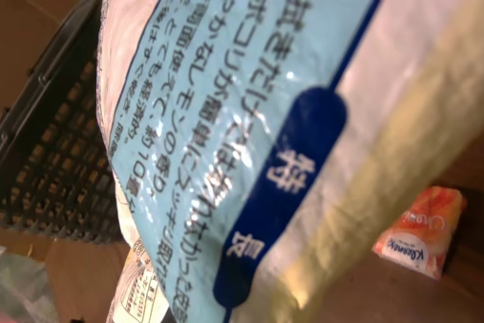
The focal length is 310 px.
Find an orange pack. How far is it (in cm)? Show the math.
Pixel: (413, 243)
Opposite edges: (405, 266), (437, 186)
Span in pixels = sqrt((437 - 405)^2 + (266 - 186)^2) = 86 px
Physical span: about 7.5 cm
Depth = focal length * physical span / span in pixels = 310 * 7.5 / 86 = 27.0 cm
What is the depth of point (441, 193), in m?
0.26
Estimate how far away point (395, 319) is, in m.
0.27
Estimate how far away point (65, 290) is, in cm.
71.5
